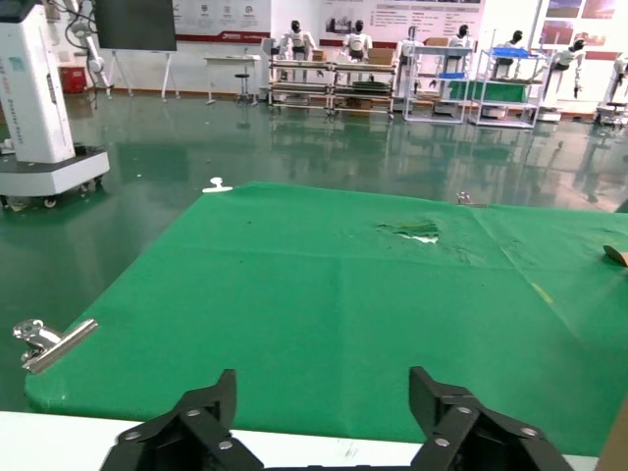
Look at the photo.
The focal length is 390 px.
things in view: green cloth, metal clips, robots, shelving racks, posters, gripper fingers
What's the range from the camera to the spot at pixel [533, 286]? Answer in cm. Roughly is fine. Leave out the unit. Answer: 52
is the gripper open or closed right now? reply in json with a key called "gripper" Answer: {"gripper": "open"}
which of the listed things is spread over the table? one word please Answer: cloth
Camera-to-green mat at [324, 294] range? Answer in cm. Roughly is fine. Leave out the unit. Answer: 48
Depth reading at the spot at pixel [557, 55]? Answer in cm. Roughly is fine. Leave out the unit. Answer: 506
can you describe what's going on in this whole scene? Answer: a gripper with two black fingers is over a white table covered by a green cloth, which is held down with clips and has a torn patch. behind it is a big room with a shiny green floor, where several robots stand near racks and carts. there are posters along the back wall.
